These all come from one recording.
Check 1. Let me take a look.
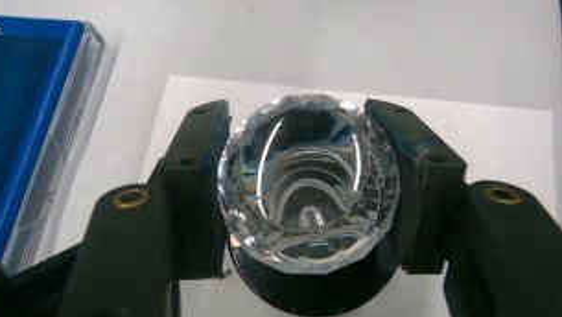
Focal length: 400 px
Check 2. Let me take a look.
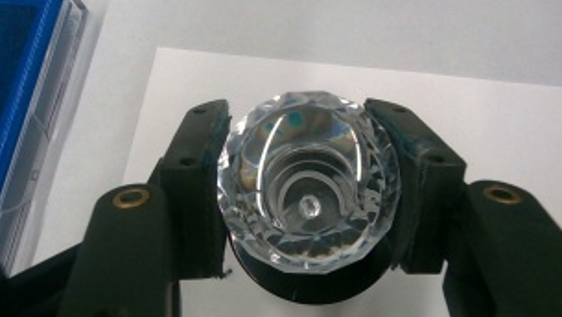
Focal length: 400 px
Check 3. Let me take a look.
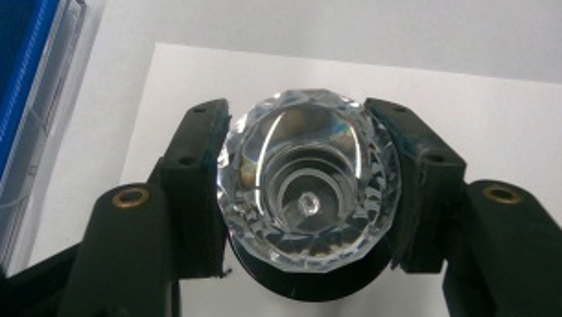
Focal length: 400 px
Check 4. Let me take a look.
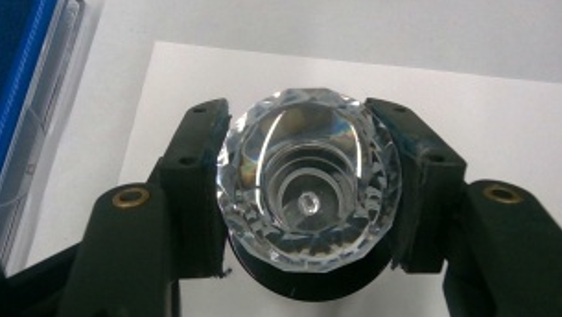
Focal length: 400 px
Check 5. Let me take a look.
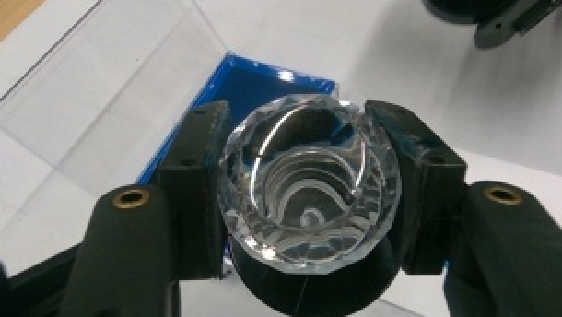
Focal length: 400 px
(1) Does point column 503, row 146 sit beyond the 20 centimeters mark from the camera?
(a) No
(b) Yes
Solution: b
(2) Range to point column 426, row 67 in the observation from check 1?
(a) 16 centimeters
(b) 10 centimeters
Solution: a
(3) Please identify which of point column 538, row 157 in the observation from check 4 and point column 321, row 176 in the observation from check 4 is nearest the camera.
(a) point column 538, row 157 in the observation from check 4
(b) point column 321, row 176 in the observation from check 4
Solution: b
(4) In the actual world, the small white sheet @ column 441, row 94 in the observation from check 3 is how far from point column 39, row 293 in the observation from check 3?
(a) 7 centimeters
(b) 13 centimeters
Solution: b
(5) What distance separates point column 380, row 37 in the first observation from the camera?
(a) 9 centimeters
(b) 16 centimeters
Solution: b
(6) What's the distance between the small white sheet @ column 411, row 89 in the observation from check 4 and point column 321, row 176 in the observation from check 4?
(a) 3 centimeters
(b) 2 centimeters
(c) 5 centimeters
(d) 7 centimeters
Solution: d
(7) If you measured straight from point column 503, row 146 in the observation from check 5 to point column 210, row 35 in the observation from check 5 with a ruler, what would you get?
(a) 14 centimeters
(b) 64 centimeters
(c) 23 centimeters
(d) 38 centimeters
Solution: c
